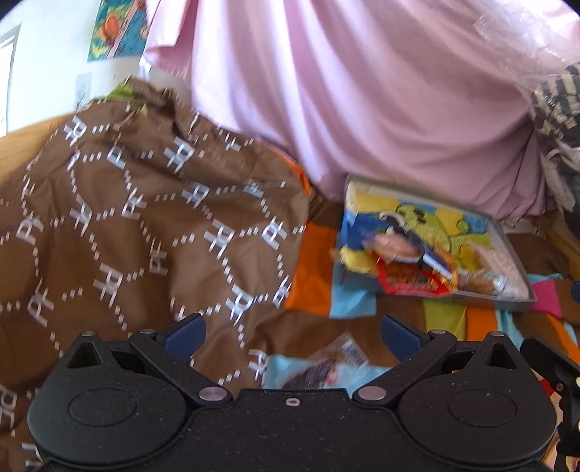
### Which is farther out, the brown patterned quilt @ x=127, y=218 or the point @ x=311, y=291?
the point @ x=311, y=291

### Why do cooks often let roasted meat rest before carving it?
Resting helps the meat keep more of its juices when it is cut.

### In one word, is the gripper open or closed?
Open

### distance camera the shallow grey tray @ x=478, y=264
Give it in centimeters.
roughly 37.0cm

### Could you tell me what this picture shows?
A black robot gripper is held over a bed with a brown patterned cover, where a box of colourful packets and a small plastic package lie in front of a draped pink cloth.

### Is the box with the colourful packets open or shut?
Open at the top

